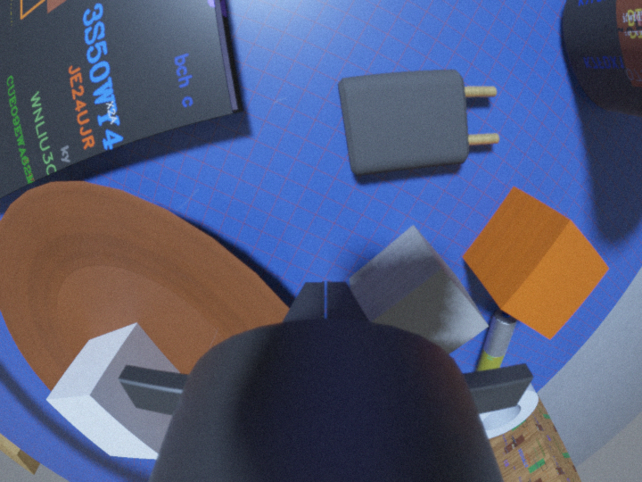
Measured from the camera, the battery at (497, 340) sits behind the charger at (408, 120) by 4 cm.
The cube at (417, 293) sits 10 cm from the camera.
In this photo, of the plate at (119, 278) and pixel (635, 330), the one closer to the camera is the plate at (119, 278).
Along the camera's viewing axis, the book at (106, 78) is 9 cm out.
